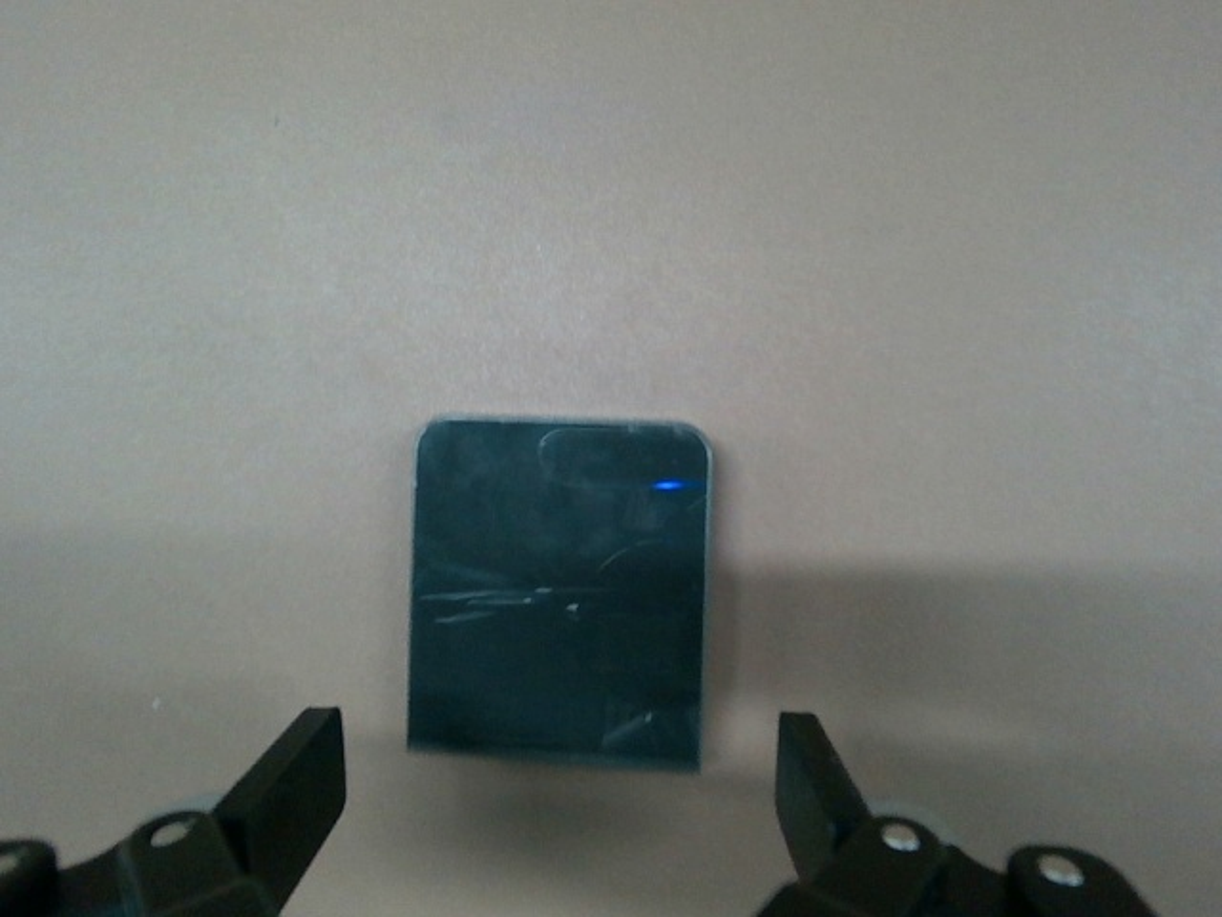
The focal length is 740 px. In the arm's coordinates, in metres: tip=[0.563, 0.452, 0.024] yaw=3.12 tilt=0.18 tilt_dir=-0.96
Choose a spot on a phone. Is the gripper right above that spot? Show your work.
Phone: pixel (556, 593)
Going straight down, the gripper lands at: (577, 709)
Error right in the image ≈ -0.005 m
Error up in the image ≈ 0.028 m
Image right, in the arm's axes = (cos(yaw), sin(yaw)) = (cos(3.12), sin(3.12)) = (-1.000, 0.022)
Image up, in the arm's axes = (-sin(yaw), cos(yaw)) = (-0.022, -1.000)
Move = error right · image right + error up · image up = -0.005 · (-1.000, 0.022) + 0.028 · (-0.022, -1.000) = (0.004, -0.028) m
Target = tip + move = (0.563, 0.452) + (0.004, -0.028) = (0.567, 0.424) m
Distance to move = √(0.004² + (-0.028)²) = 0.028 m
Lined up (within 0.02 m)? 0.028 ≥ 0.02, so no
